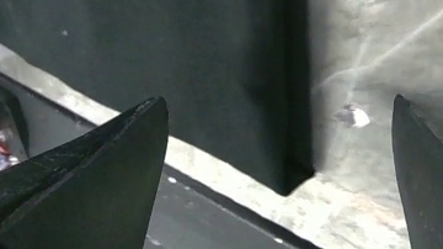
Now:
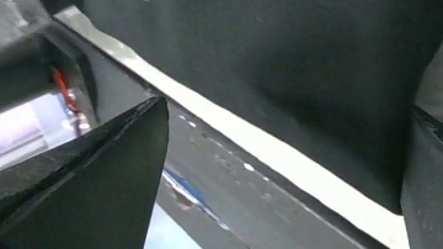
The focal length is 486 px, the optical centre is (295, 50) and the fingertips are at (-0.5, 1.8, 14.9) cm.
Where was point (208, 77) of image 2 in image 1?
[125, 95]
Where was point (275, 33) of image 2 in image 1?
[174, 51]
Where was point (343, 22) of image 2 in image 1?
[222, 36]
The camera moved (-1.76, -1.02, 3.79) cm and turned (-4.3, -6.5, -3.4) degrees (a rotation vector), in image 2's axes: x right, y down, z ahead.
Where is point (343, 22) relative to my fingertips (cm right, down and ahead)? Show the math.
Same point in image 1: (222, 36)
Lens distortion: small
With the camera's turn undone = (222, 36) rotated by (4.3, 6.5, 3.4) degrees = (279, -3)
Disparity in x = 279 - 343 = -64 px
Pixels from centre = 279 - 295 = -16 px
Depth = (focal length * move right - pixels from centre * move ahead) / disparity = (486 * (-1.76) - (-16) * 3.79) / (-64) = (-855.36 - (-60.64)) / (-64) = -794.72 / (-64) = 12.4 cm
Right of the camera = (x - centre x) * depth / focal length = (343 - 295) * 12.4 / 486 = 1.2 cm
Down from the camera = (y - centre y) * depth / focal length = (22 - 50) * 12.4 / 486 = -0.7 cm
From the fingertips = (right, down, depth) - fingertips = (1.2, -0.7, 12.4) - (-0.5, 1.8, 14.9) = (1.7, -2.5, -2.5) cm
Would closing now pinch that exact spot? no
